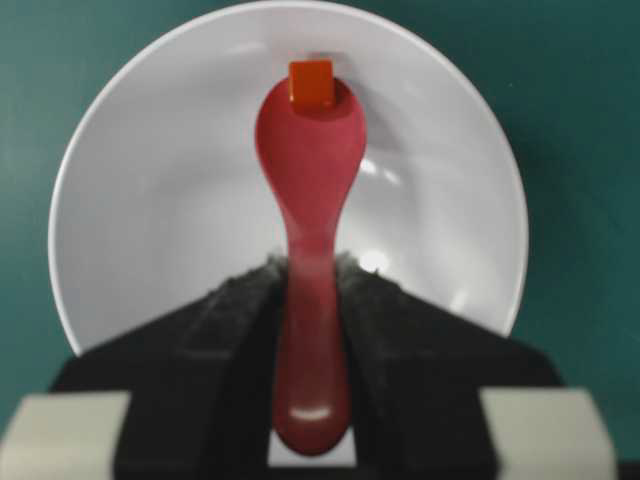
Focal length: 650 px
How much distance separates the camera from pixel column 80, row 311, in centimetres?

Roughly 21.5 cm

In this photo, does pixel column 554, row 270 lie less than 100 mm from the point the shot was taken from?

No

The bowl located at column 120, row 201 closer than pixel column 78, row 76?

Yes

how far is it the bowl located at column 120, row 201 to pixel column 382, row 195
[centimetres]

Roughly 10.0 cm

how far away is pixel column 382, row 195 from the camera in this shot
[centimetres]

Roughly 25.8 cm

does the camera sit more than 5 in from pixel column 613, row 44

Yes

